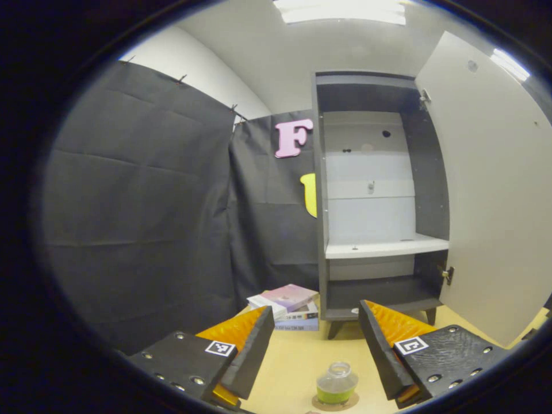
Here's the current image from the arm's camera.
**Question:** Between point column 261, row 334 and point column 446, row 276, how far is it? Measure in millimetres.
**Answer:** Roughly 504 millimetres.

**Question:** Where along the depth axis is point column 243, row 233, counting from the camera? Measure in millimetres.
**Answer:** The camera is 1204 millimetres from point column 243, row 233.

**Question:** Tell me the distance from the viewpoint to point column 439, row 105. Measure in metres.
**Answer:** The camera is 0.277 metres from point column 439, row 105.

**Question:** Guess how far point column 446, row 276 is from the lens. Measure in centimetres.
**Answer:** 29.3 centimetres, roughly.

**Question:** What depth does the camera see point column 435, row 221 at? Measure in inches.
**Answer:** I'd estimate 16.6 inches.

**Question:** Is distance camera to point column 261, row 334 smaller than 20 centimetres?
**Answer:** yes

